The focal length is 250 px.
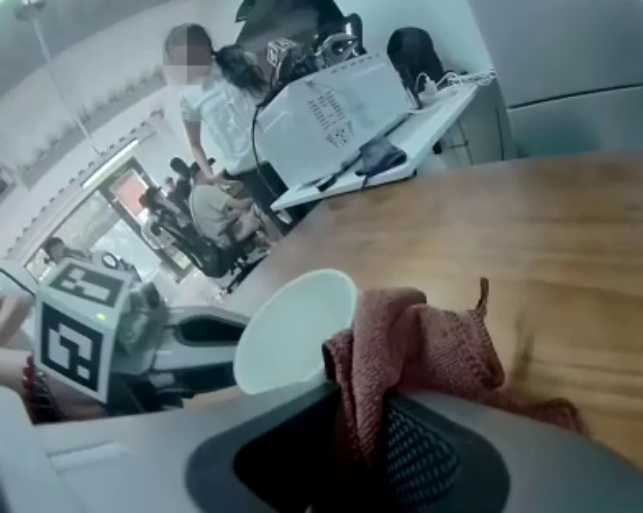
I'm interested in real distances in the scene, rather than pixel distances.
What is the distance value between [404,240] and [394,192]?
0.163 meters

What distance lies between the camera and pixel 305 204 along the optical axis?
81.8cm

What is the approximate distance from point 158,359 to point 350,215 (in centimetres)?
39.3

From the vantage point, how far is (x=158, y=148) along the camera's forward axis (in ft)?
12.799

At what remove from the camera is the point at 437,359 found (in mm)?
96

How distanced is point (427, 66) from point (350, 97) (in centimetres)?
65.7

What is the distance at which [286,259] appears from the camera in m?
0.499

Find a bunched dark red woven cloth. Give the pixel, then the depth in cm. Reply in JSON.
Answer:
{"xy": [417, 338], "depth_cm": 10.0}

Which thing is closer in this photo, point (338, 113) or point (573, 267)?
point (573, 267)

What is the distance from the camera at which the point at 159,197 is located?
2564 millimetres

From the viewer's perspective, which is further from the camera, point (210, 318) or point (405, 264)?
point (405, 264)

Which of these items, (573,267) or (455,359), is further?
(573,267)

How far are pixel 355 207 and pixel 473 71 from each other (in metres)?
1.165

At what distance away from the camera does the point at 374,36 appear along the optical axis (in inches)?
44.73

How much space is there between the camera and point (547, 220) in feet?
0.615

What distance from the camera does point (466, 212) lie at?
27.6 centimetres

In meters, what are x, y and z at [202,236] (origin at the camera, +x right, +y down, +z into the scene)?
(-1.167, -0.192, 2.346)

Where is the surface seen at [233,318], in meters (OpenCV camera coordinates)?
(-0.085, 0.059, 0.230)
